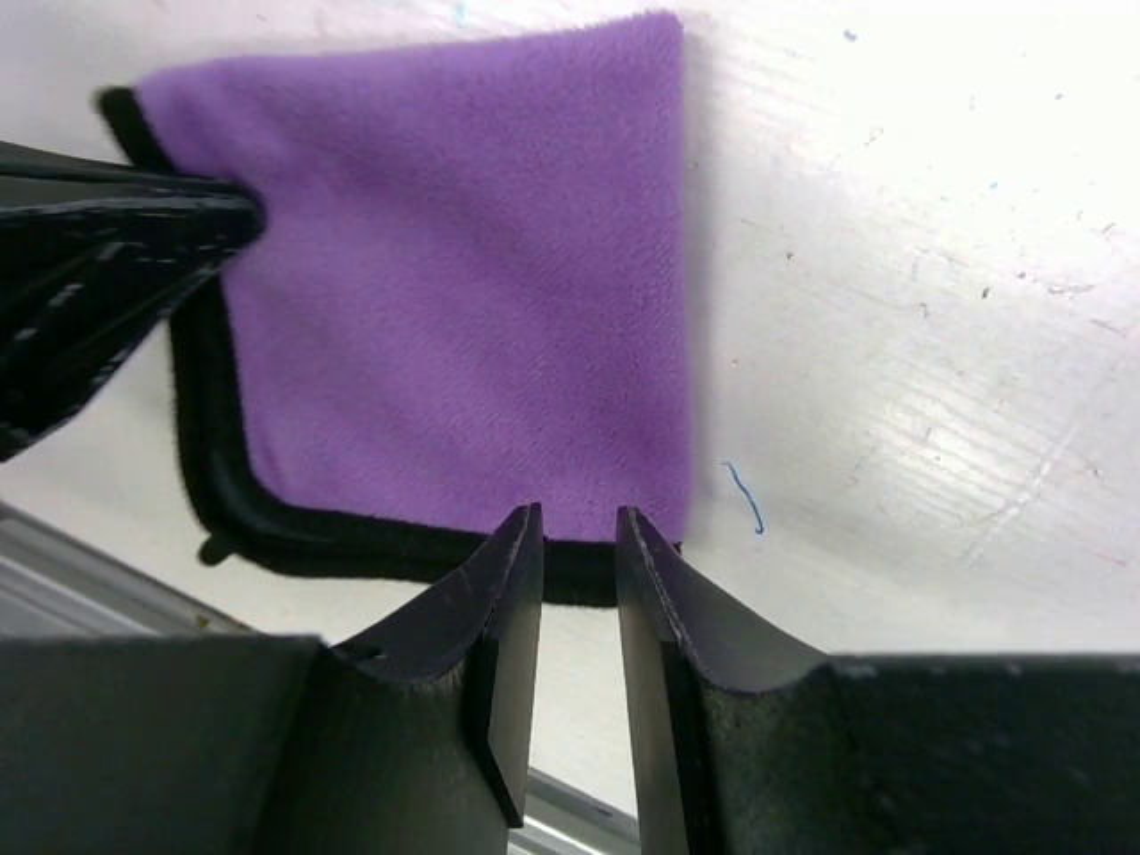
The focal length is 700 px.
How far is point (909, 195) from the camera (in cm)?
16.2
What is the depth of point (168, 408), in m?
0.243
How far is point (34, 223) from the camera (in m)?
0.145
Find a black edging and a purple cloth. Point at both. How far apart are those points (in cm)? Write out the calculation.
Black edging: at (294, 542), depth ≈ 21.9 cm
Purple cloth: at (456, 298), depth ≈ 18.5 cm
Difference in the image plane ≈ 9.0 cm
Depth difference = 21.9 - 18.5 = 3.4 cm
Straight-line distance = √(difference in the image plane² + depth difference²) = √(9.0² + 3.4²) = 9.6 cm
